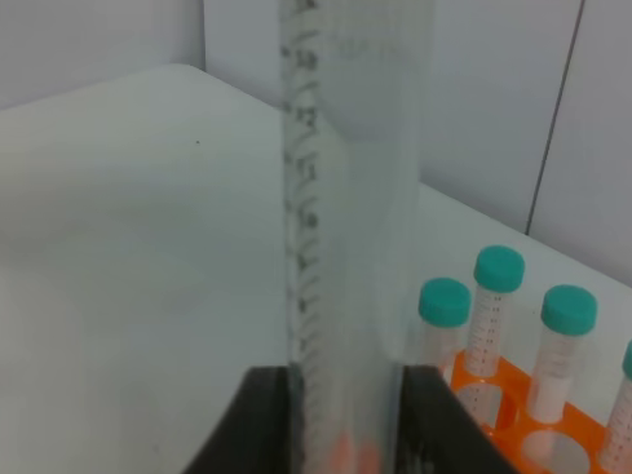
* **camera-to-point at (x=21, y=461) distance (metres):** 0.090
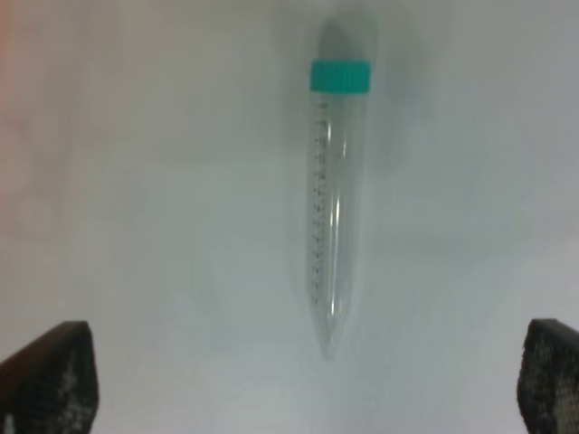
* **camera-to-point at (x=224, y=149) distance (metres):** 0.215
